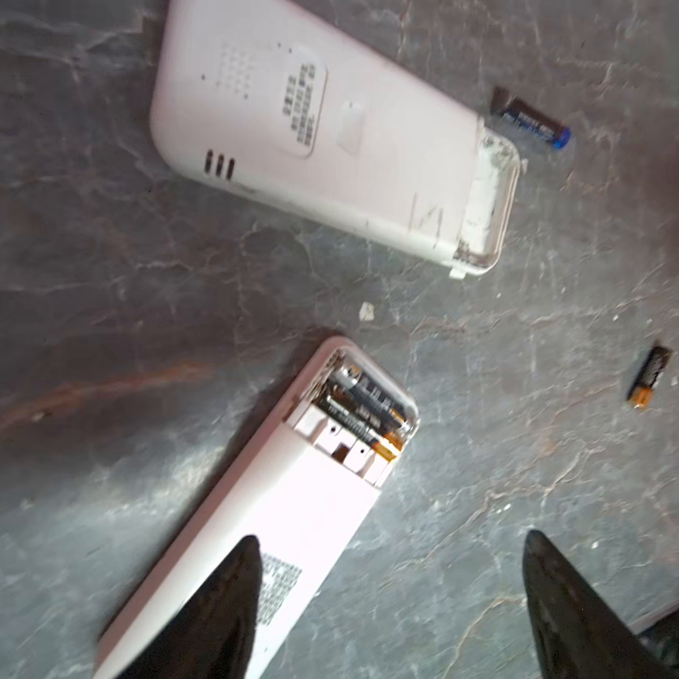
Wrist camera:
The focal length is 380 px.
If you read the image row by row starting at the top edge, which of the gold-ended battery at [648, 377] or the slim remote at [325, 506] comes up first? The gold-ended battery
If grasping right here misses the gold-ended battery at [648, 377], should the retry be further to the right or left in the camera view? Right
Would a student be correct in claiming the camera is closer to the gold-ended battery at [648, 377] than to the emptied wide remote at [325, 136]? No
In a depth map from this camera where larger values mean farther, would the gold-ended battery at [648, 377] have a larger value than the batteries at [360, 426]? Yes
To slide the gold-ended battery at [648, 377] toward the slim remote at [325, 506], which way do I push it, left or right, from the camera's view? Left
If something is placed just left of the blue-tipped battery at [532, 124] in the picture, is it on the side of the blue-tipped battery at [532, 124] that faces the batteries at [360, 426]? Yes
